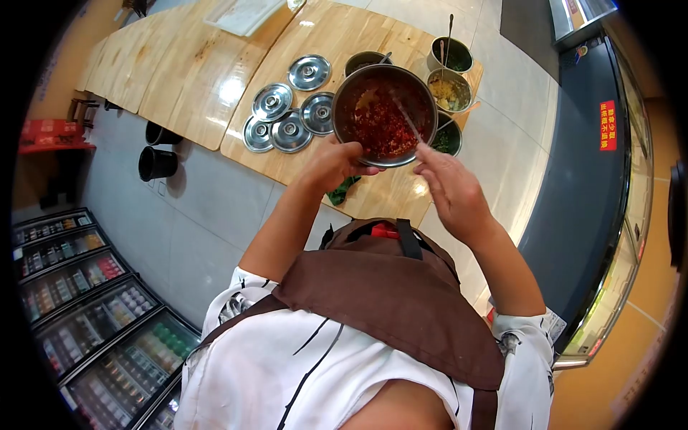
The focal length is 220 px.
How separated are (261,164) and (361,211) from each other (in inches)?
14.98

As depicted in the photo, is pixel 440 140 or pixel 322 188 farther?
pixel 440 140

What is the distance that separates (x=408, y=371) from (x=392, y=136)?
1.190 feet

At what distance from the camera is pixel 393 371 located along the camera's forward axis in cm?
12.8

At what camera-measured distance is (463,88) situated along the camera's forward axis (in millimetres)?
572

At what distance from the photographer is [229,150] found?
28.35 inches

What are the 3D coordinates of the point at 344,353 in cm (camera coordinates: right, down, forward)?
(-0.3, 11.6, 16.2)

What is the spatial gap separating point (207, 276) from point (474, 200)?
1435mm

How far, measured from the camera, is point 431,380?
0.119m

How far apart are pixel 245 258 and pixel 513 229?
66.70 inches

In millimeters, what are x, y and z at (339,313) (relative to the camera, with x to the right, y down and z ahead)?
(-8, 85, 180)

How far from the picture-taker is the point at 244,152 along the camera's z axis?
0.706m

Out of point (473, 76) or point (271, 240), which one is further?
point (473, 76)

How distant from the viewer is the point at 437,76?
0.576 metres

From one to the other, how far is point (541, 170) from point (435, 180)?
6.020ft

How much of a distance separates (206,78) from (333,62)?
57.5 centimetres

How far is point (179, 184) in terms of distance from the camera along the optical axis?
1.279 metres

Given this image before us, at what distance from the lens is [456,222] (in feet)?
0.751

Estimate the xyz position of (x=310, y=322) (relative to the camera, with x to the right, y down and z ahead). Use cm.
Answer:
(-3.2, 8.8, 16.8)

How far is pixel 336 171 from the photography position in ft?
1.004
